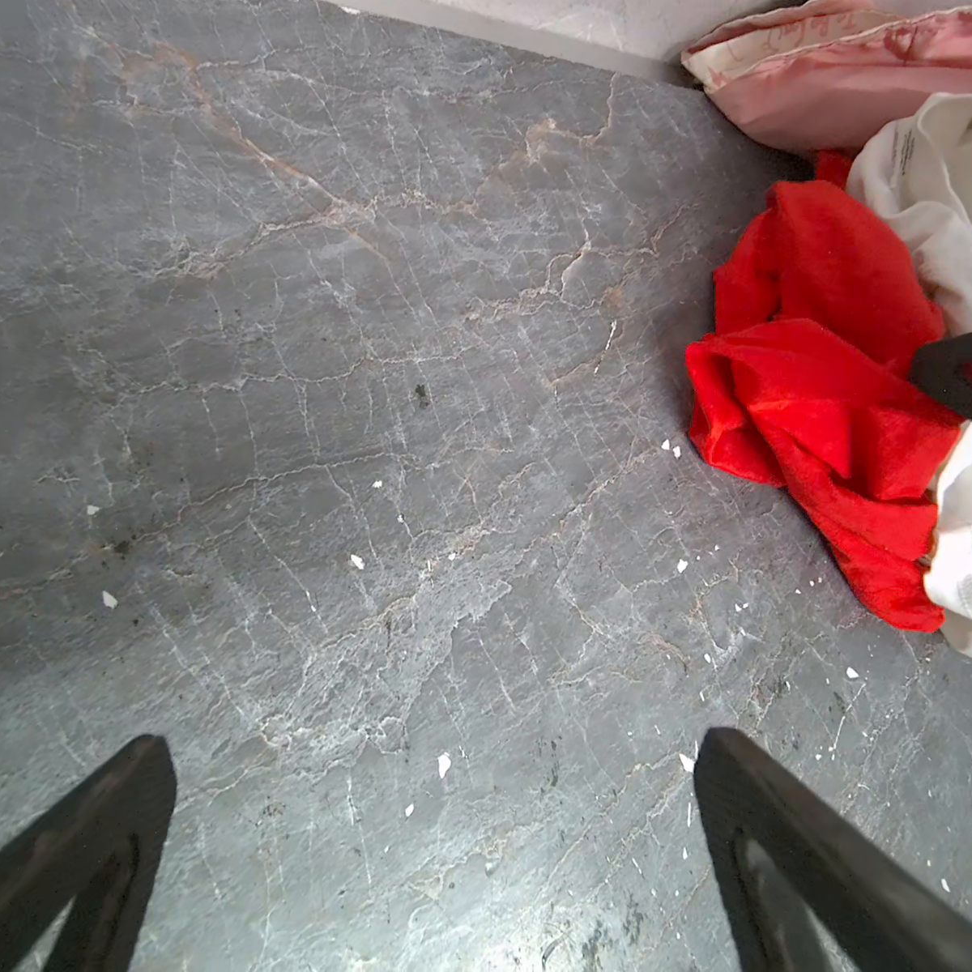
[request] Quick one: is the red cloth at (x=814, y=419) right or left of the gripper in the frame?
[reply] right
[request] Would the fingertips overshoot the level of the red cloth at (x=814, y=419) were the gripper moved 0.3 m forward along its axis? Return a boolean.
[reply] true
[request] If the robot picked up the large pale pink cloth at (x=814, y=72) and carried it over to the red cloth at (x=814, y=419), would it move up or down in the image?
[reply] down
[request] Holding the large pale pink cloth at (x=814, y=72) in place, would the gripper need a rightward shift to come in line with it? Return a boolean.
[reply] true
